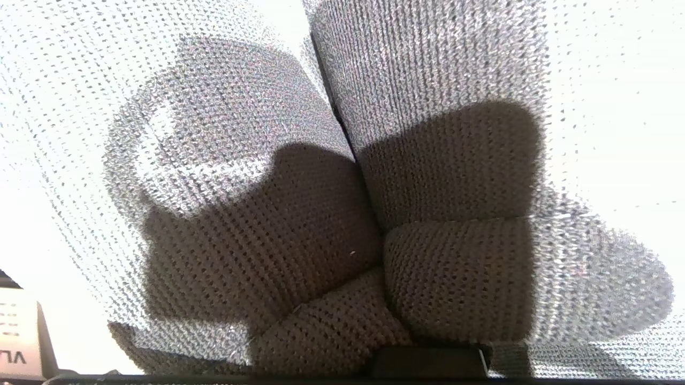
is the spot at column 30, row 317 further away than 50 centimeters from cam Nope.
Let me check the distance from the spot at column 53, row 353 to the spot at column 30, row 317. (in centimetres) About 4.3 centimeters.
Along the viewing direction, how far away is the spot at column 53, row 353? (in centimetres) About 32.2 centimeters.
